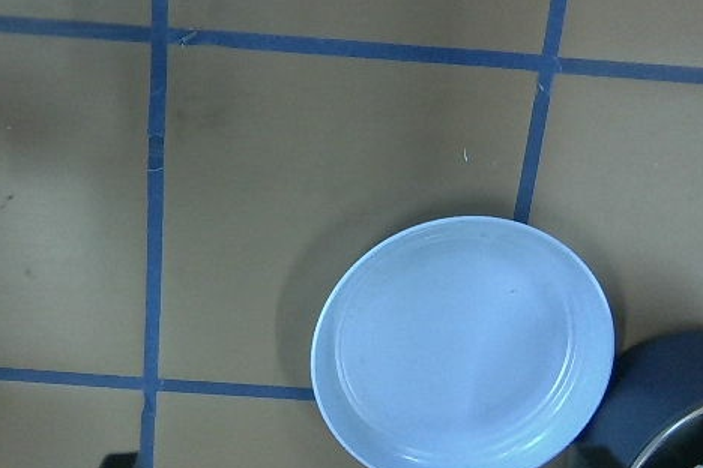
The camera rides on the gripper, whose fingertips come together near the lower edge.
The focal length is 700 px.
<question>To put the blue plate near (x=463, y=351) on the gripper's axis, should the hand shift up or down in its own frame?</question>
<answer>Down.</answer>
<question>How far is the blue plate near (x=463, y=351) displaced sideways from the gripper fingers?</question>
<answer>9.9 cm to the right.</answer>
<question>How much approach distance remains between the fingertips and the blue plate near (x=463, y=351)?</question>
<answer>31.3 cm.</answer>
